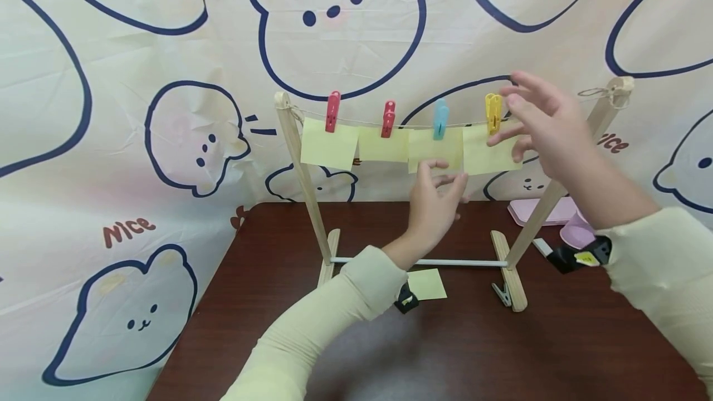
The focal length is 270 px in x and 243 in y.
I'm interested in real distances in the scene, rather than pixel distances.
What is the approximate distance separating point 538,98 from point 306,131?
277 mm

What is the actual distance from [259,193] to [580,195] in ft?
2.442

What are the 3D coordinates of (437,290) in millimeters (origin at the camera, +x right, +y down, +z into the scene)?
(165, 218, 587)

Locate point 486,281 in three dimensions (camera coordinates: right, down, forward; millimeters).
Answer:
(279, 203, 600)

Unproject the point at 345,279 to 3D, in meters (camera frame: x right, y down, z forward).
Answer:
(-0.021, 0.101, 0.308)

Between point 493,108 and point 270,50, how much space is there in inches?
15.19

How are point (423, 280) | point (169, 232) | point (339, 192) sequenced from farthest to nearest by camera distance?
point (339, 192)
point (423, 280)
point (169, 232)

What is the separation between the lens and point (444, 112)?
1.059 feet

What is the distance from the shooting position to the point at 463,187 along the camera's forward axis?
0.347 m

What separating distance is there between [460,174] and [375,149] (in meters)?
0.126

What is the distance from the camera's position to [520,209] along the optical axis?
0.721 m

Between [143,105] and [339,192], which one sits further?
[339,192]

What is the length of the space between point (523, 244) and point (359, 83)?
0.476 metres

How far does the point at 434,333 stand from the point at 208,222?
1.835 feet

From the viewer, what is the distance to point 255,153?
26.23 inches

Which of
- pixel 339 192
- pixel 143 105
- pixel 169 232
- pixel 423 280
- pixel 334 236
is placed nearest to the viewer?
pixel 143 105

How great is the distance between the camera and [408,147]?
0.374 metres

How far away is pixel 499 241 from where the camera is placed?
66.6cm

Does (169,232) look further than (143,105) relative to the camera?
Yes

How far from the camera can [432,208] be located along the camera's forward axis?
33.2cm

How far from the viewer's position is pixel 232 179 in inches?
26.68

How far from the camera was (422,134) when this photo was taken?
36.1cm
